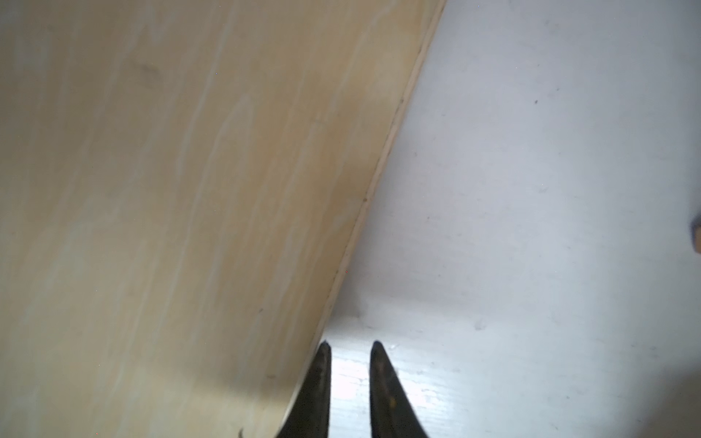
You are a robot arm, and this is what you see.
the plywood board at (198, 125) approach depth from the gripper tips - 0.032m
side shift to align with the plywood board - Left: 0.055m
hand-cam up/down offset from the gripper axis to the plywood board - Up: 0.074m
